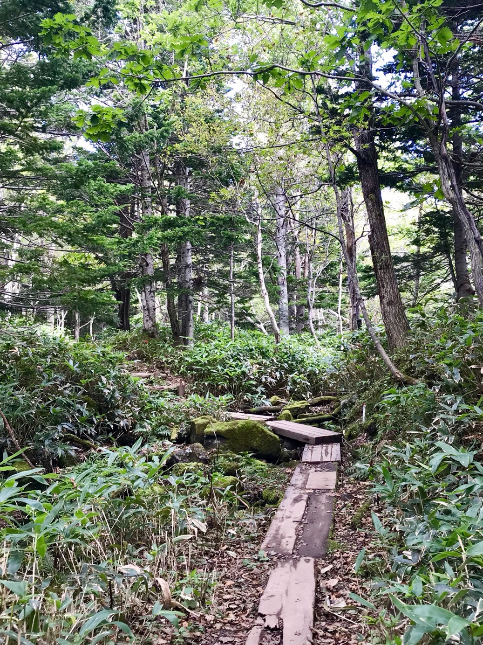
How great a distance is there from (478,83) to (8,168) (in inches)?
354

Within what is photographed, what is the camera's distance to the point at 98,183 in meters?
12.4

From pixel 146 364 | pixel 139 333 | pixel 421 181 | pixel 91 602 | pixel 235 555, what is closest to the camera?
pixel 91 602

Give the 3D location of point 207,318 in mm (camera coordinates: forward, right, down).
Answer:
(30457, -2214, -306)

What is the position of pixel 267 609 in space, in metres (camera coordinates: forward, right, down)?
(3.25, 0.19, 1.98)

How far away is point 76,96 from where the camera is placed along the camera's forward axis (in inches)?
661

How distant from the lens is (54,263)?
9962 millimetres

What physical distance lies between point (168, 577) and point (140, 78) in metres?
4.77

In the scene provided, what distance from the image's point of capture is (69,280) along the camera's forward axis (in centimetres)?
868

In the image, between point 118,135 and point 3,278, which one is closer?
point 3,278

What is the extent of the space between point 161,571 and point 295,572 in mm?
1035

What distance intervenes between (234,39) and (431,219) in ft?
32.4

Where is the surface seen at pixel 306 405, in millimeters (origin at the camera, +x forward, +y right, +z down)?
(8849, 1248, 1577)

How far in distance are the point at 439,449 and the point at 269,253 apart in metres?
17.8

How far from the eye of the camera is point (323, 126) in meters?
8.91

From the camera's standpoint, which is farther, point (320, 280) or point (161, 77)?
point (320, 280)

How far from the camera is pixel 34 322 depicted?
950 cm

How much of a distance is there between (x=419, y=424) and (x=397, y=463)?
599 mm

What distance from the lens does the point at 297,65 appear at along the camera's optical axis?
6777mm

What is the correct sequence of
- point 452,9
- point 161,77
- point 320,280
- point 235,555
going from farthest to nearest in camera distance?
point 320,280 > point 452,9 > point 161,77 > point 235,555

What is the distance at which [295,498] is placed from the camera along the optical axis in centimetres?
520

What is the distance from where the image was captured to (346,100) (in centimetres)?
622
